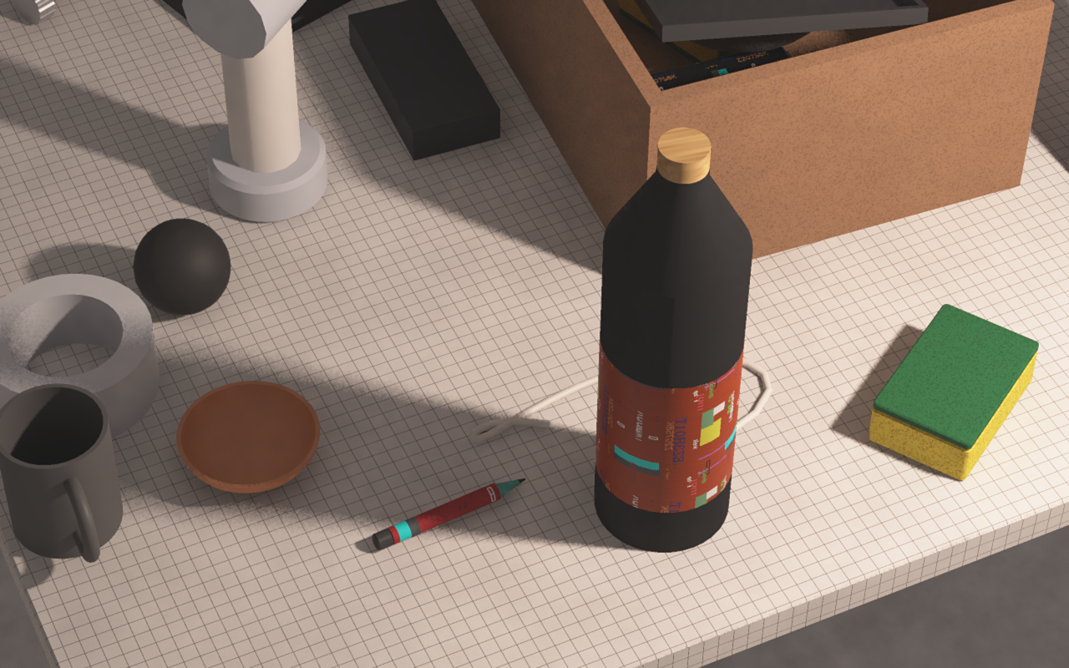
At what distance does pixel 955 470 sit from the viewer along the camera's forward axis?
5.640 ft

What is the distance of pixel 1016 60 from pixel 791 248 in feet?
0.67

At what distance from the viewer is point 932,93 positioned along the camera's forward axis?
1.81m

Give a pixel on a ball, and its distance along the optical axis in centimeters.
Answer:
(182, 266), 177.7 centimeters

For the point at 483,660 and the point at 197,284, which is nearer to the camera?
the point at 483,660

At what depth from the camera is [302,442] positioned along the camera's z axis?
173.2cm

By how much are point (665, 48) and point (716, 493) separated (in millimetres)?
481

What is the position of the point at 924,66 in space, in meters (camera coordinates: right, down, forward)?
(0.265, -0.182, 1.793)

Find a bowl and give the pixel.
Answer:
[248, 436]

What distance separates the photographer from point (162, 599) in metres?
1.65

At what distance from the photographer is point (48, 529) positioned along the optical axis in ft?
5.43

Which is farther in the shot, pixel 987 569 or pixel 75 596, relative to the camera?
pixel 987 569

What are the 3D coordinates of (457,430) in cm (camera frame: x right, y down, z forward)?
(-5.1, 6.4, 175.3)

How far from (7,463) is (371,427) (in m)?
0.25

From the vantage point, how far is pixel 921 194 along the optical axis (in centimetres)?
188.7

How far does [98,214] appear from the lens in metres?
1.89

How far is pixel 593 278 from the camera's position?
6.077 ft

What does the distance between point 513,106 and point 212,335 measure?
315 millimetres

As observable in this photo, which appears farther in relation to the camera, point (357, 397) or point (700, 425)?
point (357, 397)
